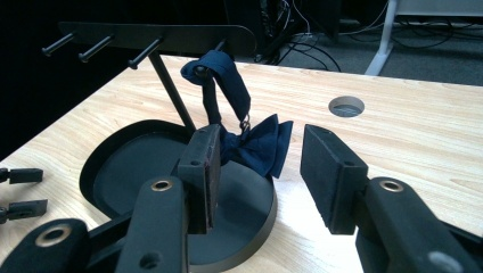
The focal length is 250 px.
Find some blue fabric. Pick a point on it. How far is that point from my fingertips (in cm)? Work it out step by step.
Where the fingertips would meet: at (260, 150), depth ≈ 11.2 cm
Blue fabric: at (256, 148), depth ≈ 21.9 cm
Ahead = object depth - fingertip depth = 21.9 - 11.2 = 10.7 cm
Right of the fingertips ≈ 0.5 cm
Down from the fingertips ≈ 0.4 cm
Total distance = sqrt(ahead^2 + right^2 + down^2) = sqrt(10.7^2 + 0.5^2 + 0.4^2) = 10.7 cm
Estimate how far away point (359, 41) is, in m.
1.663
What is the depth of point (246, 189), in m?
0.302
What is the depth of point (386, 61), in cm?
145.9
